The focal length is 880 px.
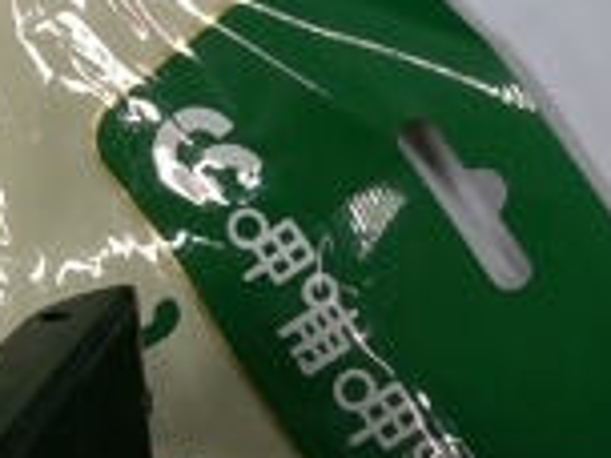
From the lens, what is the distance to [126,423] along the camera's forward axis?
0.293 ft

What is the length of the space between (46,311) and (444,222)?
0.05 metres

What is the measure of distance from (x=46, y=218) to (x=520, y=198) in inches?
2.41

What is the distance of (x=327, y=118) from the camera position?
109mm

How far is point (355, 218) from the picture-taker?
0.358 ft

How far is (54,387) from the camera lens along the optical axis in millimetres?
74

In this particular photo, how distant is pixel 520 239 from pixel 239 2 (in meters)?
0.05

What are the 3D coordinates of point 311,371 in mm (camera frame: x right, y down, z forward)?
(1, 18, 110)

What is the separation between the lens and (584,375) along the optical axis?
0.10 metres

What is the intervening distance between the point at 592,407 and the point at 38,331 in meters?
0.06

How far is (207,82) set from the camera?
0.11m

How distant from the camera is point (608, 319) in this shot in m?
0.10

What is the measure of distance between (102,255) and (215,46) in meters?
0.03

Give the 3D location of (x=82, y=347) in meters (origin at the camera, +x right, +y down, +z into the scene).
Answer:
(-0.020, 0.011, 0.081)

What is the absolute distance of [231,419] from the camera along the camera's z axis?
0.365 feet

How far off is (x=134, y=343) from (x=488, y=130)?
49 millimetres

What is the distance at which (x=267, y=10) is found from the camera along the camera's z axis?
0.366ft

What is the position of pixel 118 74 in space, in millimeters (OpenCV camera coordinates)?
(-23, -19, 114)
